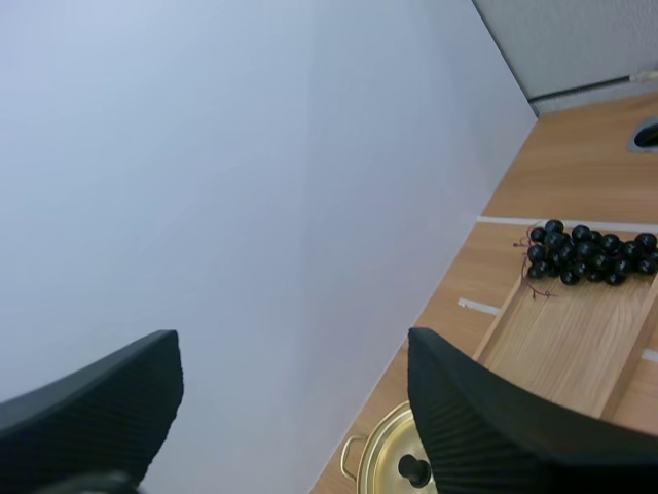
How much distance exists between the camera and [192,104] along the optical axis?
1.472 feet

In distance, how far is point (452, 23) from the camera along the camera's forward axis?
0.639 meters

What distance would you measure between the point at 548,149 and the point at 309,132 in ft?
1.480

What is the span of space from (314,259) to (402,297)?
7.04 inches

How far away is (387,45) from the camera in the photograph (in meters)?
0.578

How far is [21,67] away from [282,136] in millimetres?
266

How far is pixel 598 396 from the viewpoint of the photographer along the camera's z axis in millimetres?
414

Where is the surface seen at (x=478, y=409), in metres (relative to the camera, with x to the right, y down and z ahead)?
(0.025, 0.028, 0.068)

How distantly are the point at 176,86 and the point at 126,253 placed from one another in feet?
0.626

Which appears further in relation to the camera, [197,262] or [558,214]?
[558,214]

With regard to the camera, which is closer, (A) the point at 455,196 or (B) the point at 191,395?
(B) the point at 191,395

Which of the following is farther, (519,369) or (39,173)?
(519,369)

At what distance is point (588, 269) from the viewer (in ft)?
1.554

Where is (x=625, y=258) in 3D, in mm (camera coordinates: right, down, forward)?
(332, 17, 454)

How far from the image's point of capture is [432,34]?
0.620 metres

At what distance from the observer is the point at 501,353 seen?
519mm

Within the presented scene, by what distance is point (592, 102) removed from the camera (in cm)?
70.2
